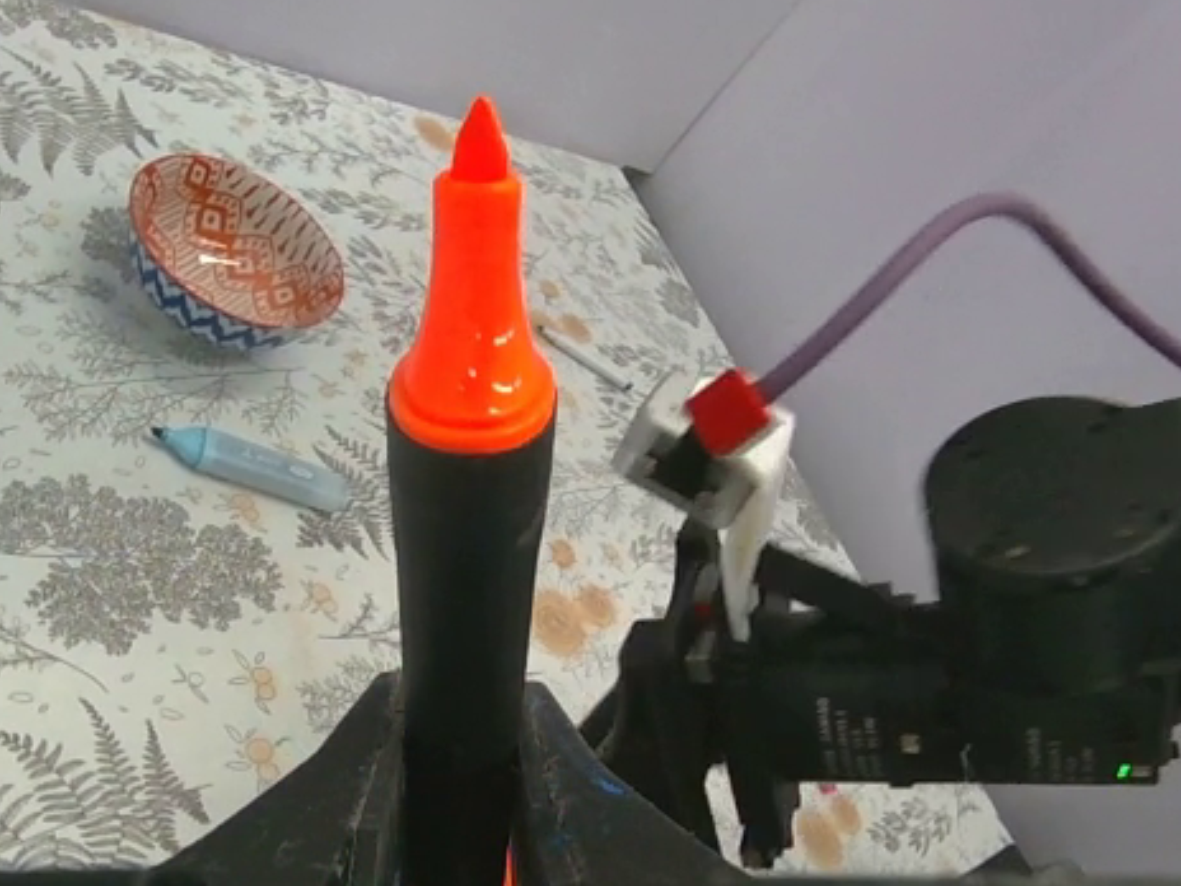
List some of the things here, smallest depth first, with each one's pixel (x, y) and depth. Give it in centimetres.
light blue marker: [209, 451], 48.6 cm
patterned bowl: [230, 255], 56.0 cm

